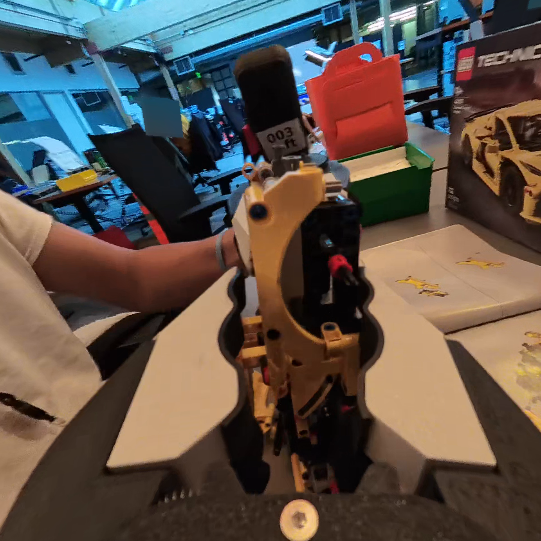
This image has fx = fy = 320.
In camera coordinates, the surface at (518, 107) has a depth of 40 cm.
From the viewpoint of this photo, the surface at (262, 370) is 14 cm away.
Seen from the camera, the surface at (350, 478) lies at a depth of 15 cm.
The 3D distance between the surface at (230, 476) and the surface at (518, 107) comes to 55 cm.
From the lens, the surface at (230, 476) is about 6 cm away.
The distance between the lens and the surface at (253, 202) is 11 cm.
